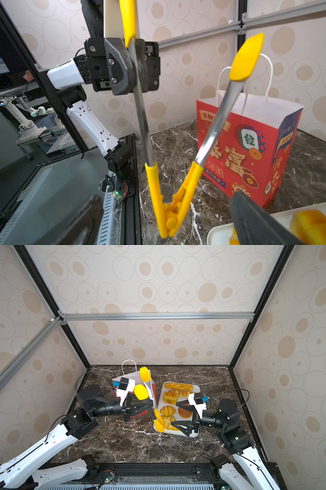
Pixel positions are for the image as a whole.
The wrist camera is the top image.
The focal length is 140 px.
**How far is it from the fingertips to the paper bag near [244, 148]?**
277mm

